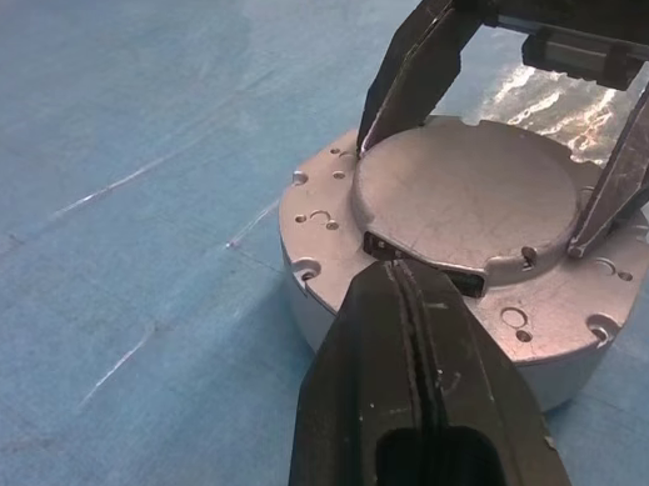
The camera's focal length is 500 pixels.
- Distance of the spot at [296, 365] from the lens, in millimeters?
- approx. 137mm
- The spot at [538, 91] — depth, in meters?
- approx. 0.255m
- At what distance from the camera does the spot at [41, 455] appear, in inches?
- approx. 4.7in
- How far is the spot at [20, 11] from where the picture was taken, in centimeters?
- approx. 34.5cm
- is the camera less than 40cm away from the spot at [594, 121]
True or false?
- true
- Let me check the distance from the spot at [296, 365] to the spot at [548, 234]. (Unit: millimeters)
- approx. 74mm
